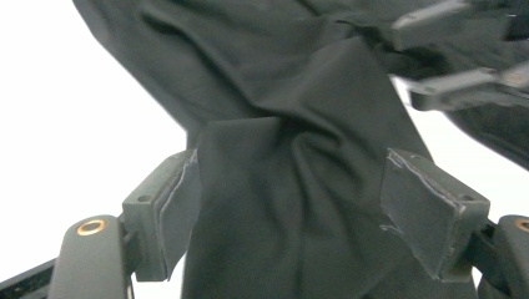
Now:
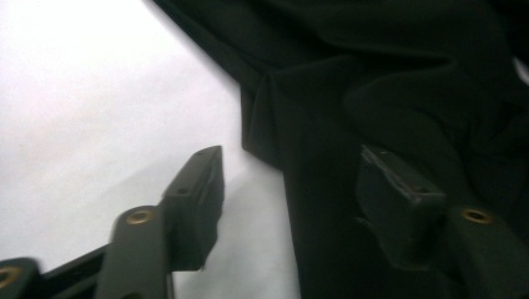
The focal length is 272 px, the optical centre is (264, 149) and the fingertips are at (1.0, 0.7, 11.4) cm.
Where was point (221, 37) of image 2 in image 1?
[167, 87]
